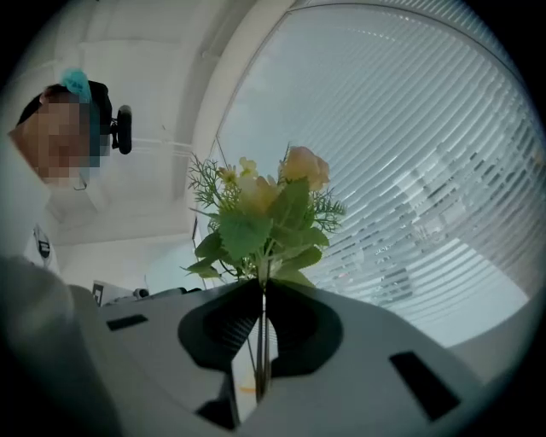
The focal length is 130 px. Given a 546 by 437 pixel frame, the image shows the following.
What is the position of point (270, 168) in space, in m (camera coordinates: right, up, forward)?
(-0.007, 0.203, 0.527)

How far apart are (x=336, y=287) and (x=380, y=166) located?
35.8 cm

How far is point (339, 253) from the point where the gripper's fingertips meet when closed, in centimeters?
31.3

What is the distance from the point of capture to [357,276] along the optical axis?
30.2 centimetres

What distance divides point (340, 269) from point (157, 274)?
265.3 centimetres

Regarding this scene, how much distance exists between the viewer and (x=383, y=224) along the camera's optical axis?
0.820 ft

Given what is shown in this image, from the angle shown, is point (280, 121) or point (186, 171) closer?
point (280, 121)

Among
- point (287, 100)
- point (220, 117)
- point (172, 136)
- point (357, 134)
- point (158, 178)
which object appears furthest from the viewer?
point (158, 178)

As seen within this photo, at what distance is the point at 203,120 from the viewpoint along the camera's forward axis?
1250mm

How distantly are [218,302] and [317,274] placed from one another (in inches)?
16.05

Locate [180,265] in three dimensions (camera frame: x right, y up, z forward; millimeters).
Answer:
(-1643, -878, 1957)

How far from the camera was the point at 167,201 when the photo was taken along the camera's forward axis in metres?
2.376

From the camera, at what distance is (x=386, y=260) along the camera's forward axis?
0.800 feet

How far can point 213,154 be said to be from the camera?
1.005m

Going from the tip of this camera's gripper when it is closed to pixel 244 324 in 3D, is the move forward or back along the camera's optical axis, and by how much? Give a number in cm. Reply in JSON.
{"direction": "back", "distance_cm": 2.8}

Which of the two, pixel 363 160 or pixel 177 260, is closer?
pixel 363 160

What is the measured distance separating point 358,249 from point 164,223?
2.991m

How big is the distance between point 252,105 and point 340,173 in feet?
2.114

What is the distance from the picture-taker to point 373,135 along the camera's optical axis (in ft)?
0.780

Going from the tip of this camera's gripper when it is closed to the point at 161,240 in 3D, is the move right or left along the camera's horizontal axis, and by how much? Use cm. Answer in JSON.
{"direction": "left", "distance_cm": 204.8}

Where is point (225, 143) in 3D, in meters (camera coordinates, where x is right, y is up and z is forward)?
(-0.338, 0.532, 0.843)

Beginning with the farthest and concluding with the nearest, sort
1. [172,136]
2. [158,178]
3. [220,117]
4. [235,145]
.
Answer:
[158,178] → [172,136] → [220,117] → [235,145]

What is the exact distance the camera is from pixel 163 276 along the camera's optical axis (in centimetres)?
168.9

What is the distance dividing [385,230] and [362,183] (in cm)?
12.6

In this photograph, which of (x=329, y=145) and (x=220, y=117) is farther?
(x=220, y=117)

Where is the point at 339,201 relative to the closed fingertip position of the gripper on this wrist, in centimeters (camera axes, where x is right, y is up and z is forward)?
(19.3, 9.5, 22.4)

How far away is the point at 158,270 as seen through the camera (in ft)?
5.524
